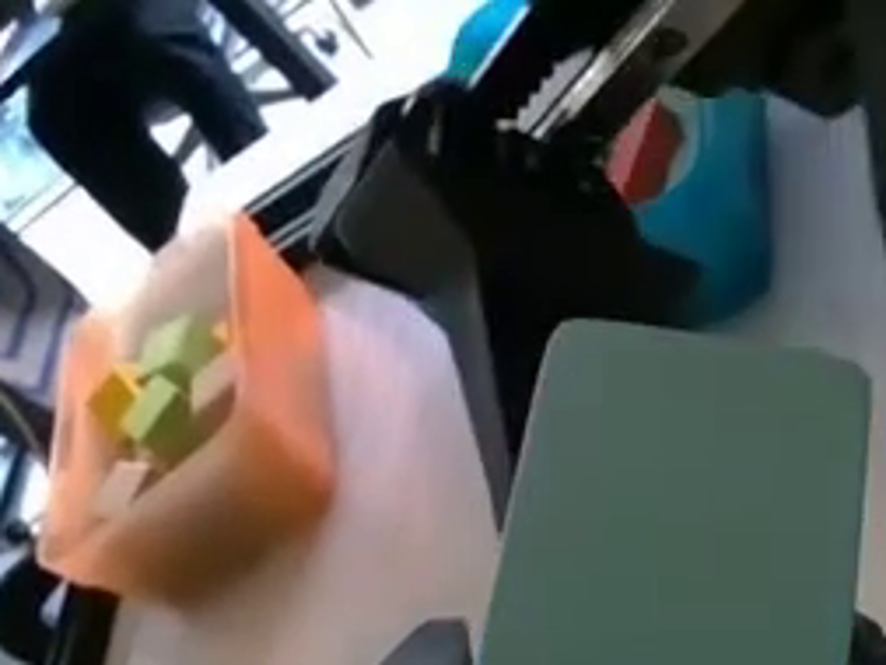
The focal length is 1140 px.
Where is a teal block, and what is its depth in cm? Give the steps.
Location: (674, 561)
Endpoints: (507, 537), (857, 587)
Span in the image = √((857 − 507)² + (587 − 537)²) = 354 px
Real span ≈ 2.8 cm
Distance from the camera = focal length × real span ÷ span in the image = 1140 × 2.8 ÷ 354 = 9.0 cm
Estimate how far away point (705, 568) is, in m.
0.091
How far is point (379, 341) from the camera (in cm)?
54.5
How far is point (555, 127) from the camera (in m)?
0.183
